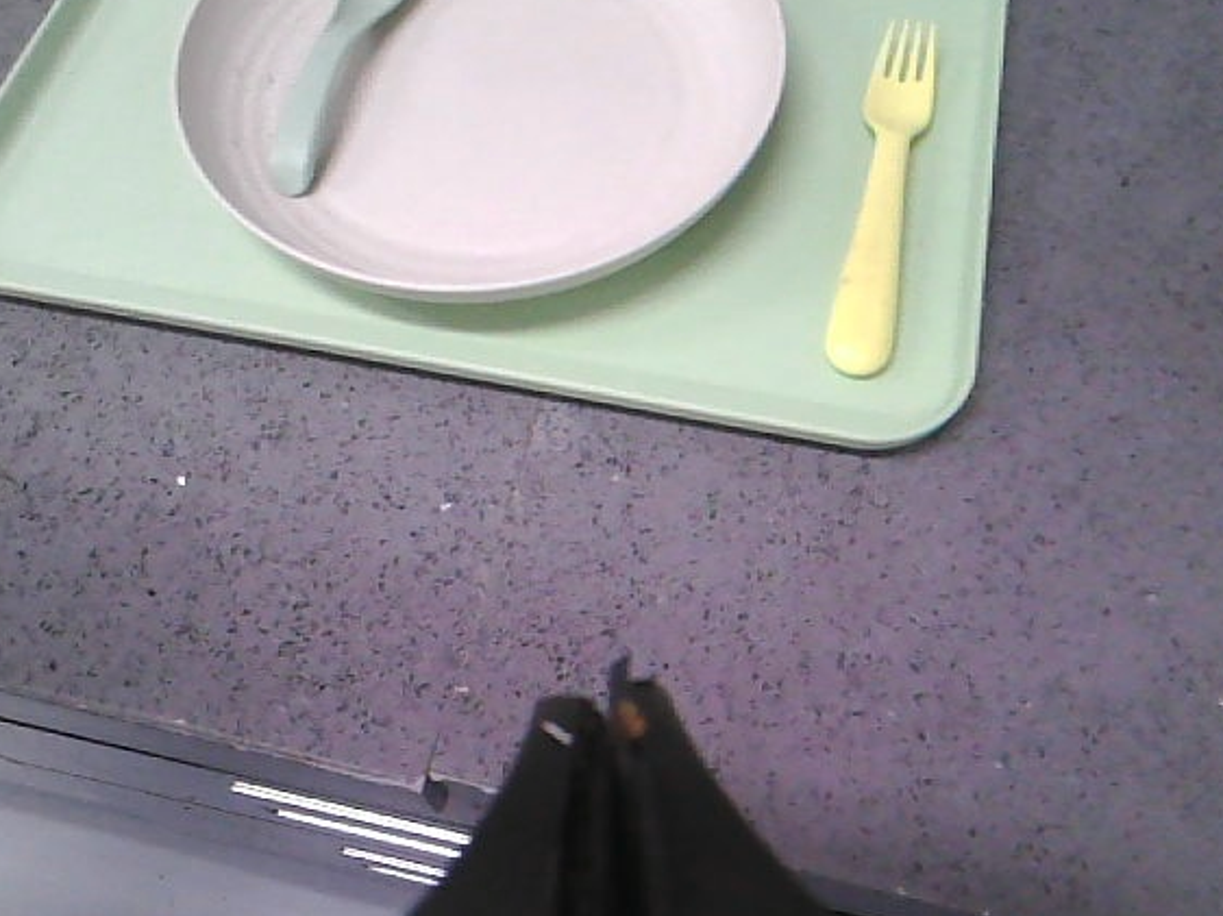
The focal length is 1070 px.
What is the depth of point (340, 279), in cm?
35.5
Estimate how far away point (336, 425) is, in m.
0.362
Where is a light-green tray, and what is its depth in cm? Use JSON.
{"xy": [72, 201], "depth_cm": 40.6}
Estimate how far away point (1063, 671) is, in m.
0.314
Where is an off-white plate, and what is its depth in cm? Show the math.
Location: (540, 131)
Edges: (188, 142), (758, 142)
Size in pixels = 758 − 188 = 570 px
Actual size ≈ 20.1 cm
Distance = focal length × actual size / size in pixels = 1070 × 20.1 / 570 = 37.7 cm
